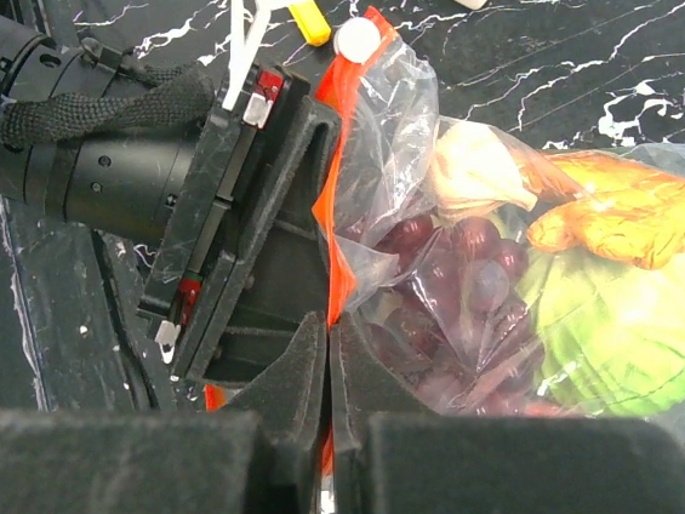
Prompt: Between the spot at pixel (154, 76) and the spot at pixel (66, 270), how far is it?
A: 41 centimeters
B: 16 centimeters
C: 66 centimeters
D: 26 centimeters
Response: D

Prompt: Is the spot at pixel (85, 344) set back farther from the camera than the spot at pixel (617, 176)?
A: No
B: Yes
Response: B

Prompt: Where along the depth axis is the spot at pixel (547, 330), counting from the camera?
A: 39 centimeters
B: 116 centimeters
C: 23 centimeters
D: 67 centimeters
Response: C

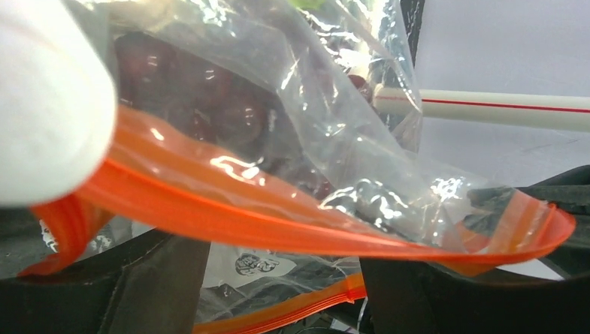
Prompt: Between the spot at pixel (184, 307) and the spot at pixel (434, 132), how far is it?
A: 57 centimeters
B: 86 centimeters
C: 38 centimeters
Response: A

Prompt: Is the spot at pixel (143, 313) set back farther from the camera than the spot at pixel (497, 62)?
A: No
B: Yes
Response: A

Prompt: Where along the depth axis is the spot at pixel (184, 307), counting from the camera?
A: 3 centimeters
B: 11 centimeters
C: 7 centimeters
D: 4 centimeters
Response: B

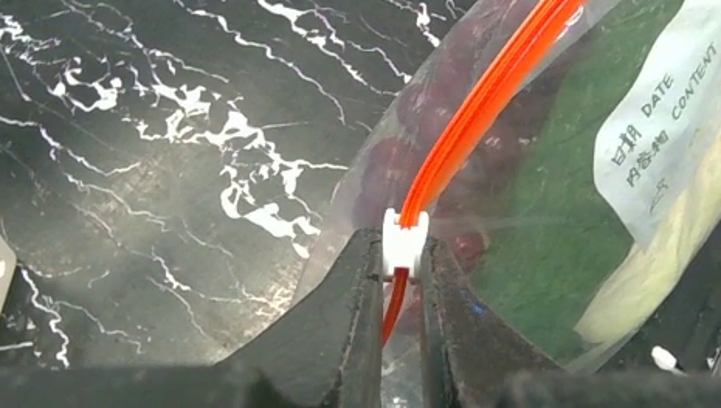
Prompt: Between the spot at pixel (634, 47) and the spot at pixel (538, 188), how far is it?
A: 3 centimeters
B: 5 centimeters
Response: B

Prompt: Is the spot at pixel (417, 191) set back farther from the camera than the spot at pixel (259, 73)?
A: Yes
B: No
Response: B

Prompt: Where along the depth axis is the spot at pixel (566, 231), counting from the camera?
A: 41 centimeters
B: 20 centimeters
C: 10 centimeters
D: 82 centimeters
Response: B

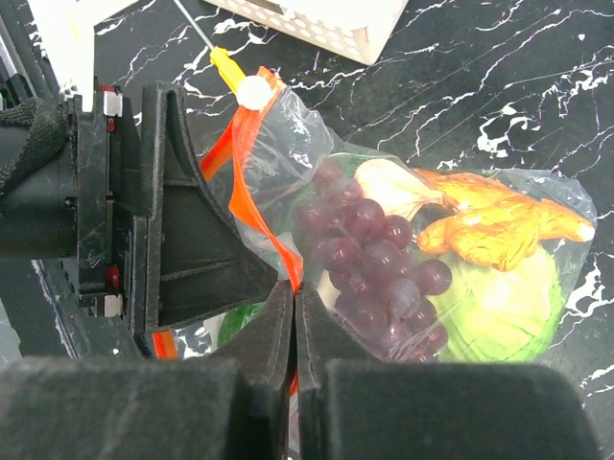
Prompt: Between the spot at pixel (602, 411) and the spot at pixel (53, 215), how far is it?
A: 36 centimeters
B: 66 centimeters
Response: A

Prompt: Is the spot at pixel (53, 215) set back farther from the camera than the spot at pixel (223, 60)?
A: Yes
B: No
Response: B

Prompt: Where along the depth axis is the spot at pixel (185, 195), counting from the camera?
A: 18 centimeters
B: 9 centimeters
C: 25 centimeters
D: 12 centimeters
Response: A

